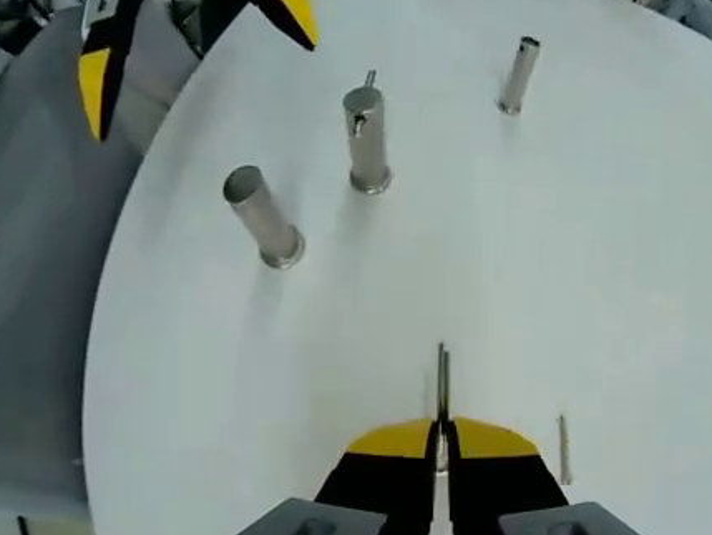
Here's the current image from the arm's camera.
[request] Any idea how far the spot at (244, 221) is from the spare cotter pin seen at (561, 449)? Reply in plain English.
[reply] Roughly 7.5 in in a straight line.
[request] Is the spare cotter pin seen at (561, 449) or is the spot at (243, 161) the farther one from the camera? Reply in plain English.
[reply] I'd go with the spot at (243, 161).
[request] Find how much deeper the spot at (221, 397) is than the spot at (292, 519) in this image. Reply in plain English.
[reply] 4.7 in, approximately.
